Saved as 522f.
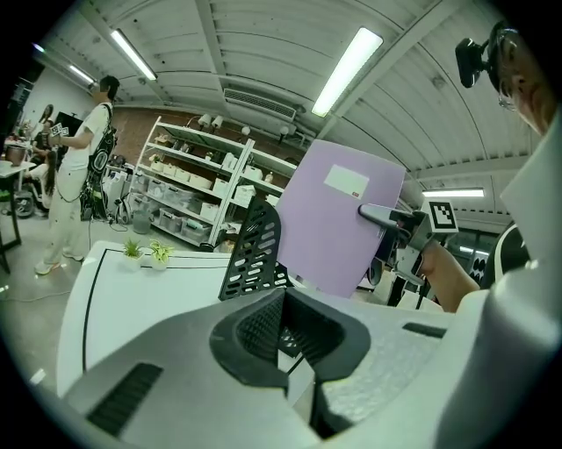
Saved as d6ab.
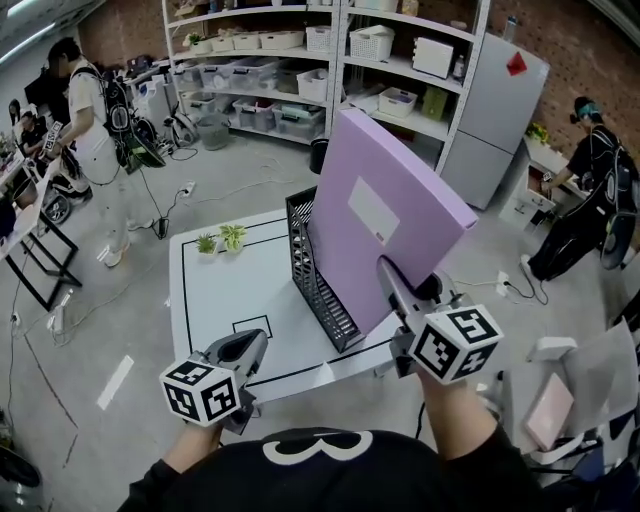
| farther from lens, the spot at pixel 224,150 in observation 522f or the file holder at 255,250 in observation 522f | spot at pixel 224,150 in observation 522f |
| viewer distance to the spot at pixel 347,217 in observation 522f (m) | 0.3 |
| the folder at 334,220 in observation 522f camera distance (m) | 0.3 |
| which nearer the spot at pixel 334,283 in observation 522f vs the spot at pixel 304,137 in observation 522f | spot at pixel 334,283 in observation 522f |
